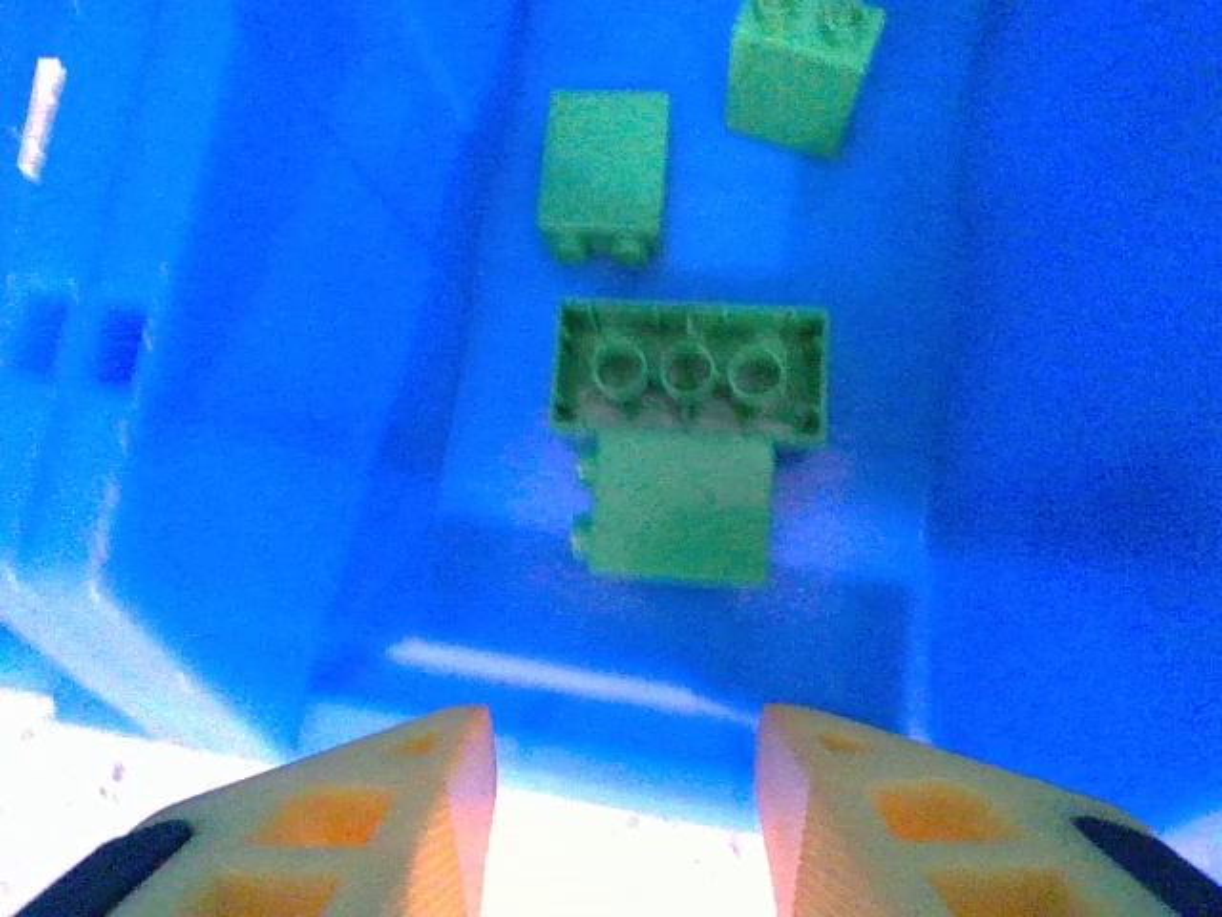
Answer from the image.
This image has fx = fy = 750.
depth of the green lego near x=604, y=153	19.1 centimeters
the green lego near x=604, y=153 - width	3.1 centimeters
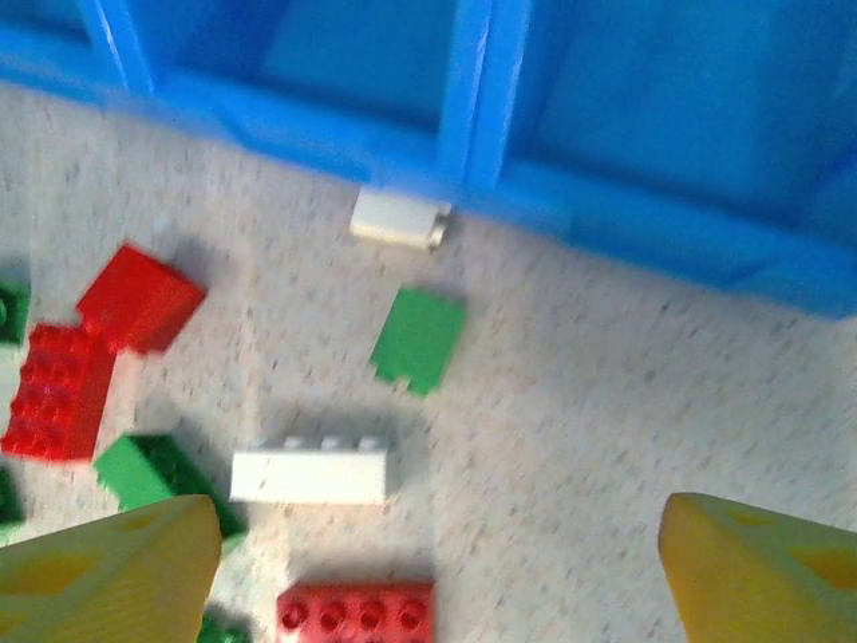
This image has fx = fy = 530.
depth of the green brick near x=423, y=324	23.1 centimeters
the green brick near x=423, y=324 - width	3.2 centimeters
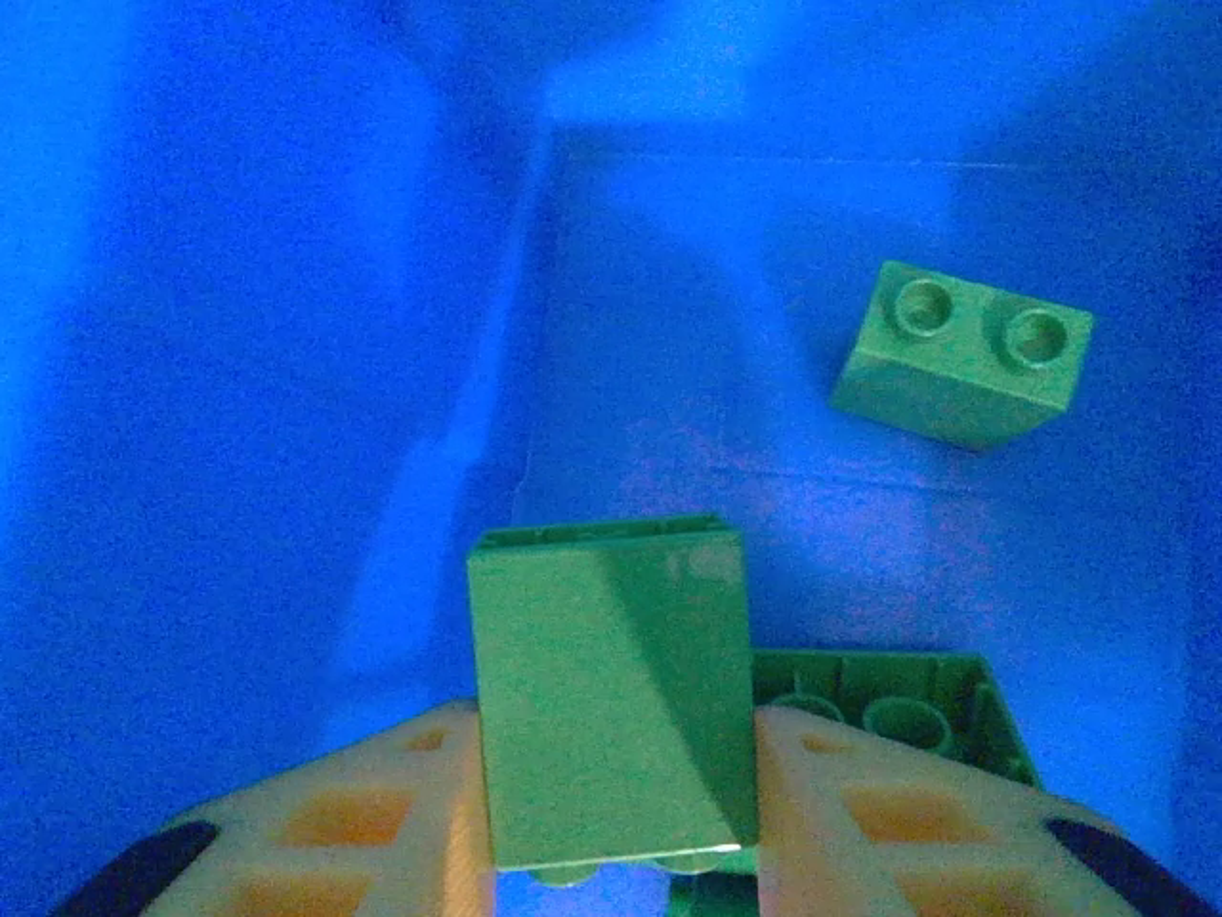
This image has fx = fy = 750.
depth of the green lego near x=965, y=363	11.1 centimeters
